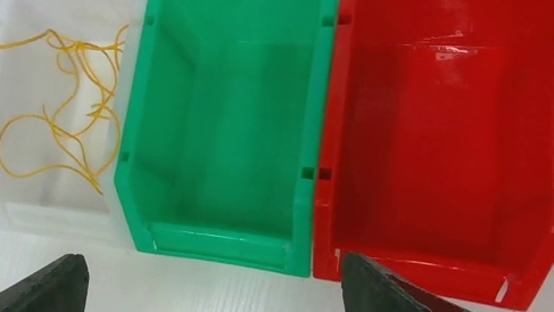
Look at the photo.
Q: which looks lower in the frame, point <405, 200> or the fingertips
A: the fingertips
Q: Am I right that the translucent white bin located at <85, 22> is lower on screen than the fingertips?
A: no
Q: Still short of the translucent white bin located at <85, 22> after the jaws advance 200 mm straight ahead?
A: yes
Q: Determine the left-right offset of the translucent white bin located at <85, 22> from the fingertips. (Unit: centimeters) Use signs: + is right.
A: -9.5
